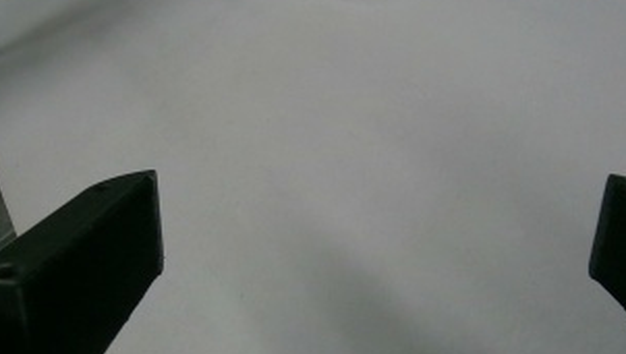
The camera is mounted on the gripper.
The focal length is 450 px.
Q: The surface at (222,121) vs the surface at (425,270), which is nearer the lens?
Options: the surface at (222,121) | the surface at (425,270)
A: the surface at (425,270)
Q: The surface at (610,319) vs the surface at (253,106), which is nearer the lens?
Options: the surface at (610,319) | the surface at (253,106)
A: the surface at (610,319)
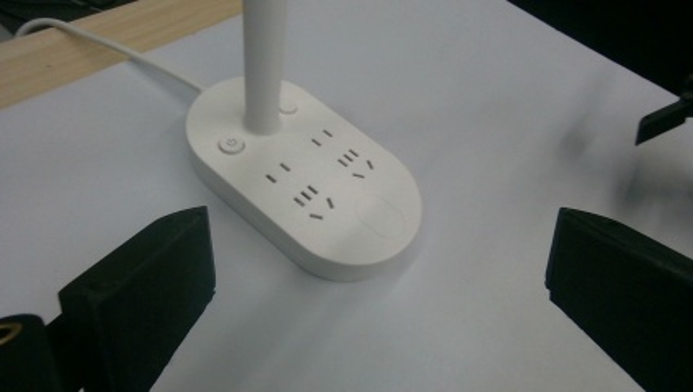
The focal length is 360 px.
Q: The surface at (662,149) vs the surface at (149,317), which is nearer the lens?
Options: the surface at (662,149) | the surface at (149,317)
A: the surface at (149,317)
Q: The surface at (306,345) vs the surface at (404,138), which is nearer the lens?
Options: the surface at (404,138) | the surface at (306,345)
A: the surface at (306,345)
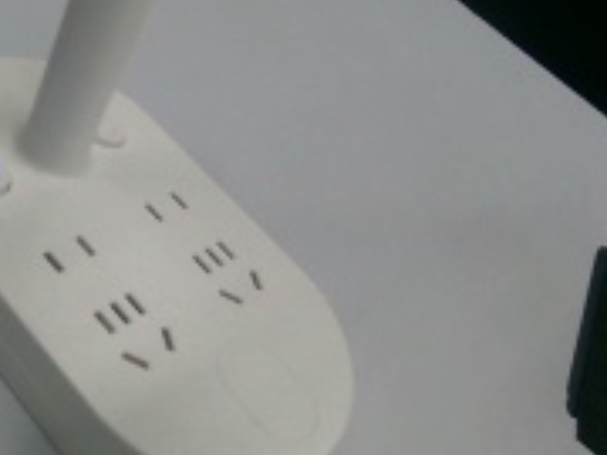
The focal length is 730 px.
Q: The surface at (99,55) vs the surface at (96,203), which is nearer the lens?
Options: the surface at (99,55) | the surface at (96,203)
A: the surface at (99,55)
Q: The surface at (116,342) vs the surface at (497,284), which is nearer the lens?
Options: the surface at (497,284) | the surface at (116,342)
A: the surface at (116,342)
